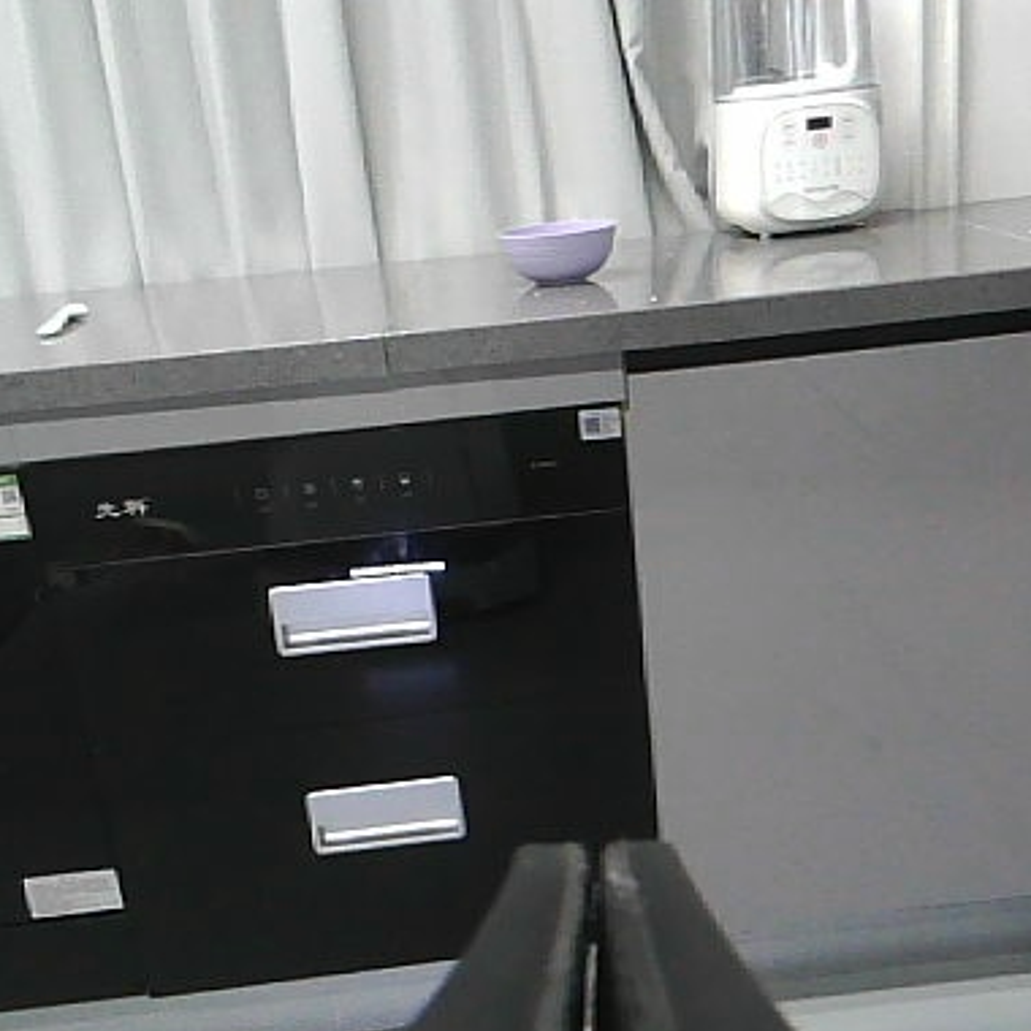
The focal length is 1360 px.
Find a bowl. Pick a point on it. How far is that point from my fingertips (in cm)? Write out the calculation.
Where the fingertips would meet: pixel (600, 945), depth ≈ 12.0 cm
Bowl: pixel (549, 253), depth ≈ 146.4 cm
Ahead = object depth - fingertip depth = 146.4 - 12.0 = 134.4 cm
Right of the fingertips ≈ -5.4 cm
Down from the fingertips ≈ -40.9 cm
Total distance = √(ahead² + right² + down²) = √(134.4² + (-5.4)² + (-40.9)²) = 140.6 cm
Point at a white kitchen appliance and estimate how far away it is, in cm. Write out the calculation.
Pixel: (796, 153)
Edge pixels: (714, 116), (877, 116)
Apparent size = 877 - 714 = 163 px
Real size ≈ 20.4 cm
Depth = focal length · real size / apparent size = 1360 · 20.4 / 163 = 170.2 cm
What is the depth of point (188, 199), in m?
1.863
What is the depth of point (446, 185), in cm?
187.3
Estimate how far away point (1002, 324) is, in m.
1.332
